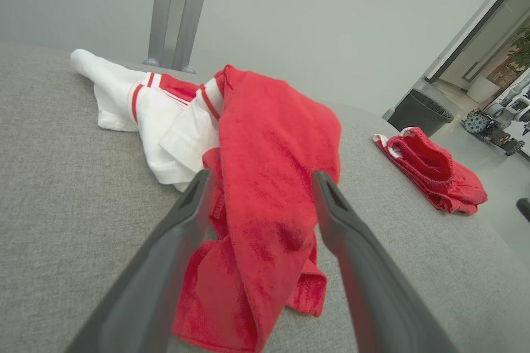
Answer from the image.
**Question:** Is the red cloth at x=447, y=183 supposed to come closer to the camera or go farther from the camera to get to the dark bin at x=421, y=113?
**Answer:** Farther.

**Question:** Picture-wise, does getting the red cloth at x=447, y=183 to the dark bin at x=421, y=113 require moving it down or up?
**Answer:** Up.

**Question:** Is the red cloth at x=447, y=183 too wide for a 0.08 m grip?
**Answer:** No.

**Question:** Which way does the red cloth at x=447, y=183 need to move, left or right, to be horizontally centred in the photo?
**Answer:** Left.

